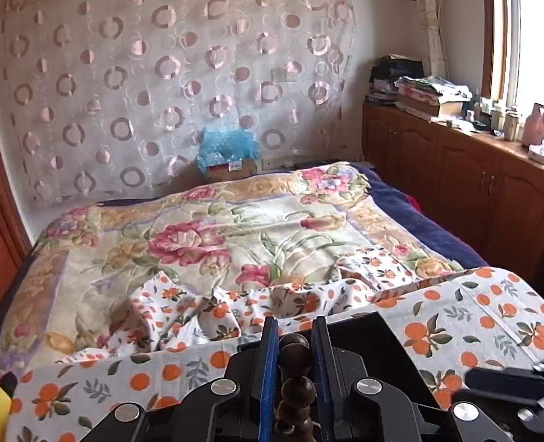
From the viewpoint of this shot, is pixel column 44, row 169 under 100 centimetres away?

No.

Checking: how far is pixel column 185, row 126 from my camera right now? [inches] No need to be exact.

It's roughly 73 inches from the lens.

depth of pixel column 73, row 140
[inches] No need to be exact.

Its depth is about 65 inches.

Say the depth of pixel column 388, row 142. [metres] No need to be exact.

1.92 metres from the camera.

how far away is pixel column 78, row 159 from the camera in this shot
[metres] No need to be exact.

About 1.70 metres from the camera.

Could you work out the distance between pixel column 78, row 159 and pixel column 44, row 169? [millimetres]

About 267 millimetres, straight-line.

